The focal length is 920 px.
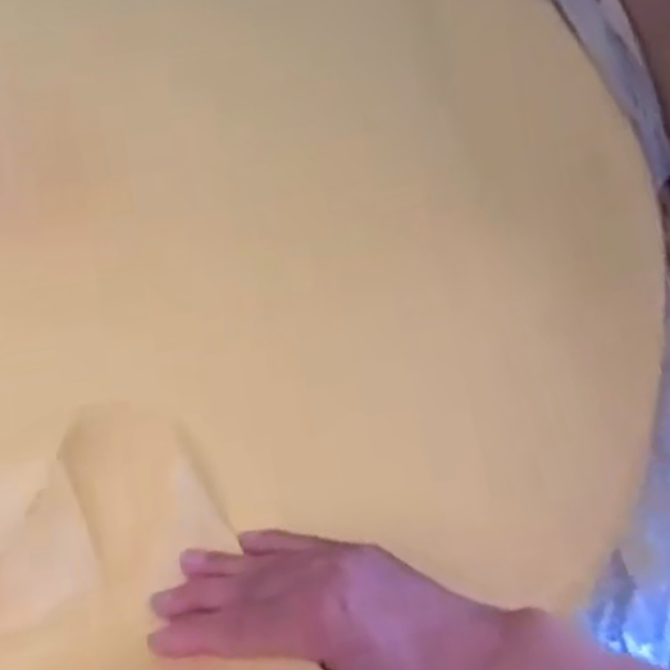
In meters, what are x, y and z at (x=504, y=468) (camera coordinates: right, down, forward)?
(0.095, 0.074, 0.579)

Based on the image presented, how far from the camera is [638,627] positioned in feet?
1.668

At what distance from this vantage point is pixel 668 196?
64.8cm

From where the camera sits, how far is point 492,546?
557 millimetres

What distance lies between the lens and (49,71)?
0.627 meters

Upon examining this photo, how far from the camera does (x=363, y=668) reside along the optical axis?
400mm

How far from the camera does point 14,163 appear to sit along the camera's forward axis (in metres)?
0.602

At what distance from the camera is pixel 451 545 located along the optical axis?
565 millimetres

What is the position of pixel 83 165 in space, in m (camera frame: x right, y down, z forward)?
(-0.176, -0.119, 0.619)

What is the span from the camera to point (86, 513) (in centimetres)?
47.1

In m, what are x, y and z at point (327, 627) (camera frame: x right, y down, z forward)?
(-0.006, 0.118, 0.405)

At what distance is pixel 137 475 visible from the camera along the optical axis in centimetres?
48.1
